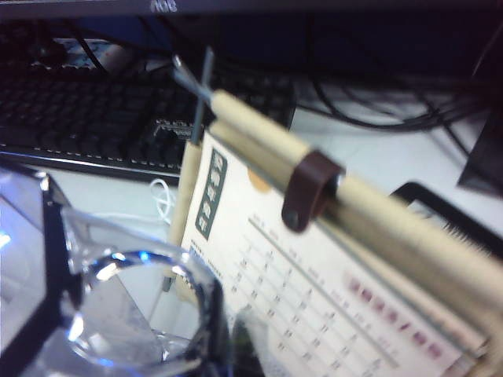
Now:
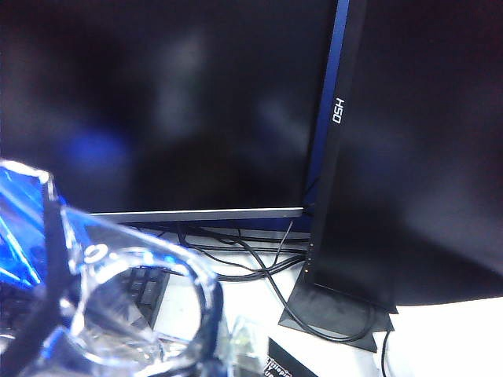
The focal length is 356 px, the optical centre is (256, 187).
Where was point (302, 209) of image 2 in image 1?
out of view
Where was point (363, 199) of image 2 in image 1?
out of view
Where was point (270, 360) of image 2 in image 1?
[453, 228]
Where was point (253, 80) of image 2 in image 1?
out of view
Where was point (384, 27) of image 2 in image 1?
out of view
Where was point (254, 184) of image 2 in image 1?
out of view
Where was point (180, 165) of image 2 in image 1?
out of view
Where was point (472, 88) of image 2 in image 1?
out of view
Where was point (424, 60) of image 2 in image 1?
out of view
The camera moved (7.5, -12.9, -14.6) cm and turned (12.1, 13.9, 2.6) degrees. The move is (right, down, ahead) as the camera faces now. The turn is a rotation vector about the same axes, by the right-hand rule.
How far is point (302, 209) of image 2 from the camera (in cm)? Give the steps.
Match in image 1: out of view, so can't triangulate
Depth ≈ 51.0 cm
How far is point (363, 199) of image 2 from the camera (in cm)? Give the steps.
Match in image 1: out of view, so can't triangulate
Depth ≈ 43.2 cm
